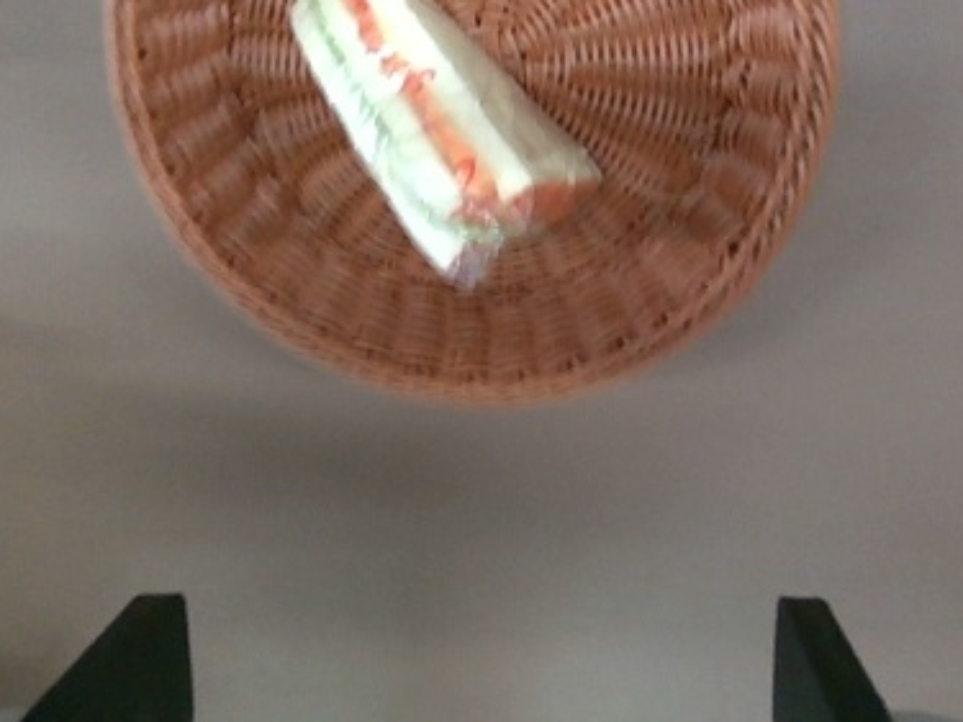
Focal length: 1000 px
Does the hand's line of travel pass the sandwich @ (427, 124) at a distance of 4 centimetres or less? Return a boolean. False
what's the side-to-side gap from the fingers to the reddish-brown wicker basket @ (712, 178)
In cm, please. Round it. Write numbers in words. Eight centimetres to the right.
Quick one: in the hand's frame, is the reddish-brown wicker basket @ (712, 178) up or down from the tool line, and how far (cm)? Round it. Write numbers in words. Five centimetres up.
